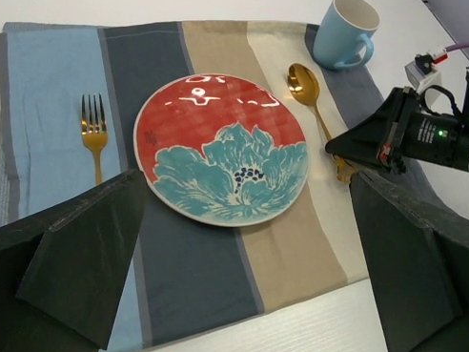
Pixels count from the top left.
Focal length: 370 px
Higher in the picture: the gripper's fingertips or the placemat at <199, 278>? the gripper's fingertips
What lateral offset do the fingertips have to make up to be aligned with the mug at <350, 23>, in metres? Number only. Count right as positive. +0.133
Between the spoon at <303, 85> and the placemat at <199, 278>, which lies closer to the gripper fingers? placemat
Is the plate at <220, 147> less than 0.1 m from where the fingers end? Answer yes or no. no
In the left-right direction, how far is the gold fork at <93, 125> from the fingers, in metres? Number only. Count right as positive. -0.187
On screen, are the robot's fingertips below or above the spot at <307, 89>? below
